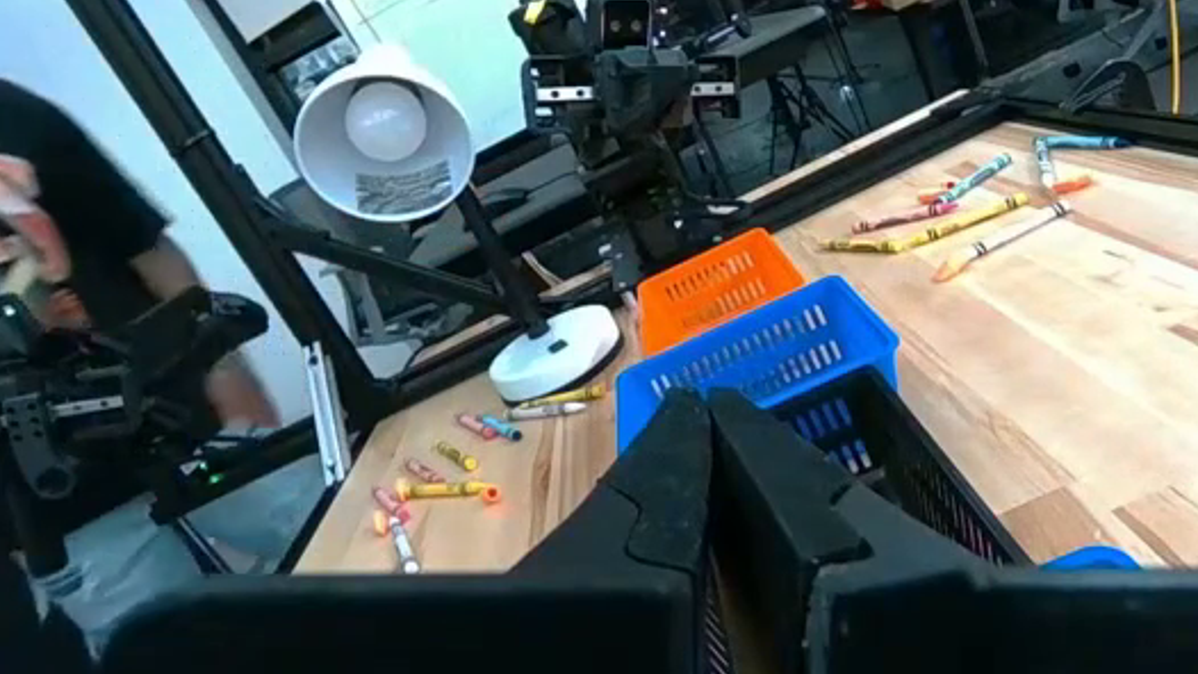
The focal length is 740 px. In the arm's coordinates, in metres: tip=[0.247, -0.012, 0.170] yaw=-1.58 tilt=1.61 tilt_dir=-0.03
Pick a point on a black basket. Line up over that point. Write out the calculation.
Black basket: pixel (848, 417)
Where the gripper would land: below the image
Error right in the image ≈ 0.032 m
Error up in the image ≈ 0.227 m
Image right, in the arm's axes = (cos(yaw), sin(yaw)) = (cos(-1.58), sin(-1.58)) = (-0.009, -1.000)
Image up, in the arm's axes = (-sin(yaw), cos(yaw)) = (1.000, -0.009)
Move = error right * image right + error up * image up = 0.032 * (-0.009, -1.000) + 0.227 * (1.000, -0.009) = (0.227, -0.034) m
New position = tip + move = (0.247, -0.012) + (0.227, -0.034) = (0.474, -0.046) m
Length of the move = sqrt(0.227^2 + (-0.034)^2) = 0.230 m
Lined up already (within 0.02 m)? 0.230 >= 0.02, so no
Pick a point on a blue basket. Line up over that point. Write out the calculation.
Blue basket: pixel (814, 335)
Where the gripper would land: below the image
Error right in the image ≈ 0.039 m
Error up in the image ≈ 0.335 m
Image right, in the arm's axes = (cos(yaw), sin(yaw)) = (cos(-1.58), sin(-1.58)) = (-0.009, -1.000)
Image up, in the arm's axes = (-sin(yaw), cos(yaw)) = (1.000, -0.009)
Move = error right * image right + error up * image up = 0.039 * (-0.009, -1.000) + 0.335 * (1.000, -0.009) = (0.335, -0.042) m
New position = tip + move = (0.247, -0.012) + (0.335, -0.042) = (0.582, -0.054) m
Length of the move = sqrt(0.335^2 + (-0.042)^2) = 0.338 m
Lined up already (within 0.02 m)? 0.338 >= 0.02, so no
